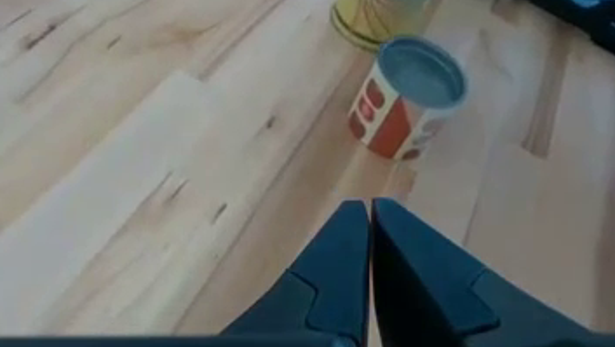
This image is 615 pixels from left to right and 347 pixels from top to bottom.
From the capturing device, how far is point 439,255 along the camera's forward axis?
0.264ft

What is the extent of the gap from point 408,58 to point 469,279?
0.309m

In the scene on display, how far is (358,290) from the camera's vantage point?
71 mm

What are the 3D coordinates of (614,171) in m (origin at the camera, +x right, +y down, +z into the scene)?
(0.247, -0.002, 0.450)

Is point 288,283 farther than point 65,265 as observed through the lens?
No

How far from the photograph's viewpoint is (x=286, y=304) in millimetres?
67

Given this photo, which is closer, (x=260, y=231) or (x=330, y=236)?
(x=330, y=236)

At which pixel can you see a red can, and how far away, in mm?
[401,108], 350 mm

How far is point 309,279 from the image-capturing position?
0.241 feet

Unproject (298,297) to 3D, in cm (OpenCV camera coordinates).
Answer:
(-0.1, 1.5, 6.9)

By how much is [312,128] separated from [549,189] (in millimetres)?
184

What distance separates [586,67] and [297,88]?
306 mm

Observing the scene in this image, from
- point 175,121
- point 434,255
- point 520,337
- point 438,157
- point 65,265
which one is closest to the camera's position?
point 520,337

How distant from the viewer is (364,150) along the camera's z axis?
383 mm

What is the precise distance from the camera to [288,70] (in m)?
0.405

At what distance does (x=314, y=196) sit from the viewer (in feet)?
1.149

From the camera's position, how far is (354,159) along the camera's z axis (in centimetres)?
37.6

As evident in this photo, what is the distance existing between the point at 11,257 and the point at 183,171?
0.323ft
